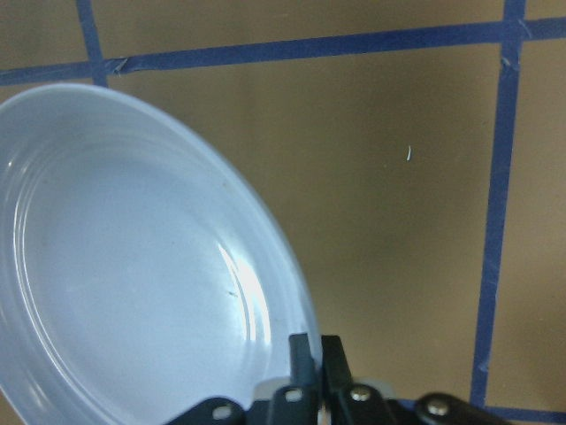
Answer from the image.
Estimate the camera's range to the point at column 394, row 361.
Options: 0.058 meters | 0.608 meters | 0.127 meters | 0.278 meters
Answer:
0.278 meters
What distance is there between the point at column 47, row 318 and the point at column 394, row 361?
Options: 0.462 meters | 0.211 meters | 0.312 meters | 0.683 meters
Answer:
0.211 meters
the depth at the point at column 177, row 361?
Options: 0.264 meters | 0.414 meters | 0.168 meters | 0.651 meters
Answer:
0.168 meters
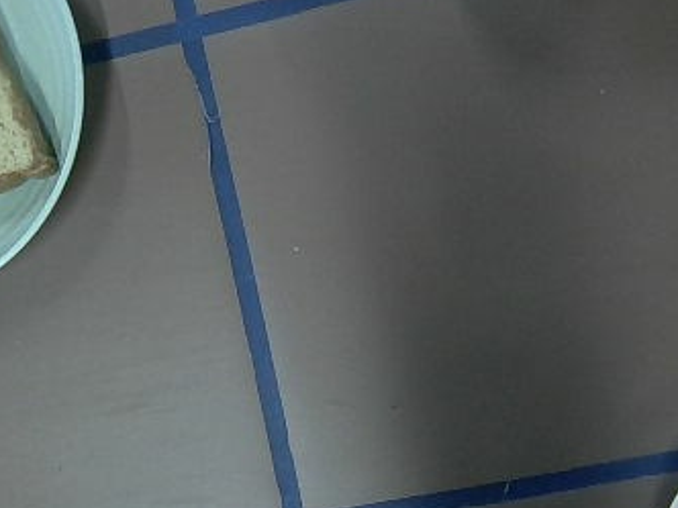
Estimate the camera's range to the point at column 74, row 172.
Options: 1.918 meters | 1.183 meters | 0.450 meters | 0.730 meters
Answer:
0.450 meters
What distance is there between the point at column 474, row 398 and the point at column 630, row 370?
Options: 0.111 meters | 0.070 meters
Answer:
0.070 meters
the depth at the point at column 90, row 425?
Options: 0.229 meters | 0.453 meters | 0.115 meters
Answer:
0.453 meters
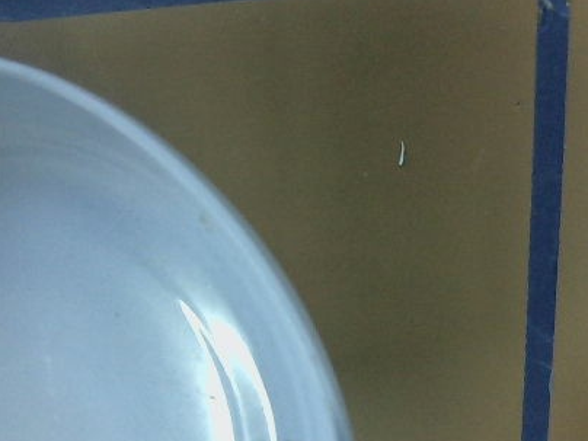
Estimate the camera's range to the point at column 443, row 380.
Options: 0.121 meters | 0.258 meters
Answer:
0.258 meters
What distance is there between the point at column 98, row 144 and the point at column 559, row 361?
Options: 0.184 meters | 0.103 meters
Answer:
0.184 meters
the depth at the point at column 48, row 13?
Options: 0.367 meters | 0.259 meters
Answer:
0.259 meters
